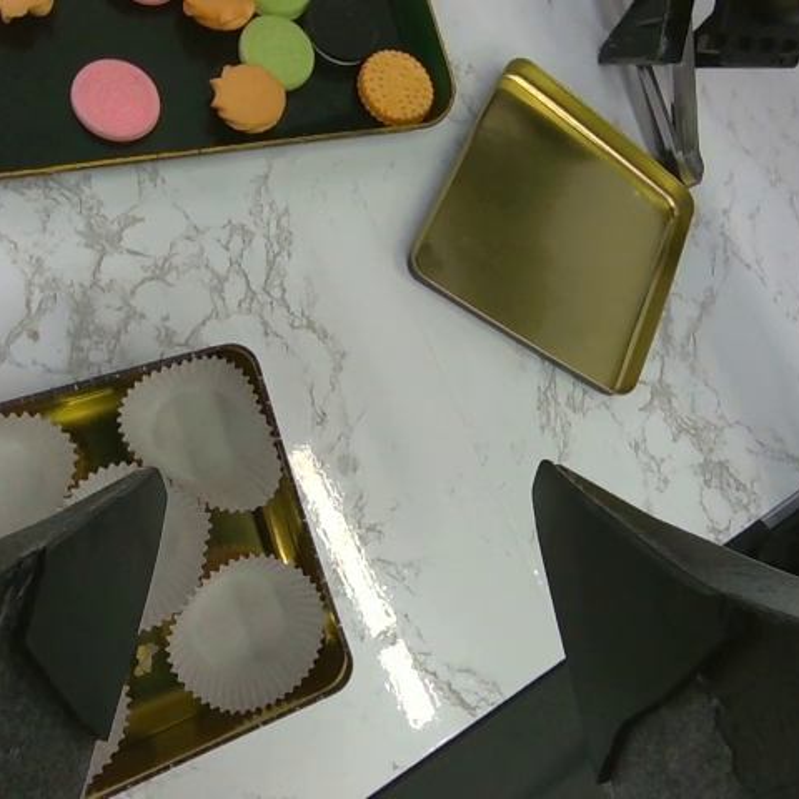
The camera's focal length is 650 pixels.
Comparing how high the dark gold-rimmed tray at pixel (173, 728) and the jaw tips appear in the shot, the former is lower.
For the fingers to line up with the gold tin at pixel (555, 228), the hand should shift 0.14 metres to the right.
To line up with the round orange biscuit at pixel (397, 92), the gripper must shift right.
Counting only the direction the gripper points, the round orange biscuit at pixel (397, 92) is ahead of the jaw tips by 0.32 metres.
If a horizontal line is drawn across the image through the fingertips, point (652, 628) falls below it.
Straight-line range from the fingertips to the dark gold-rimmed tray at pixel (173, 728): 0.21 metres.
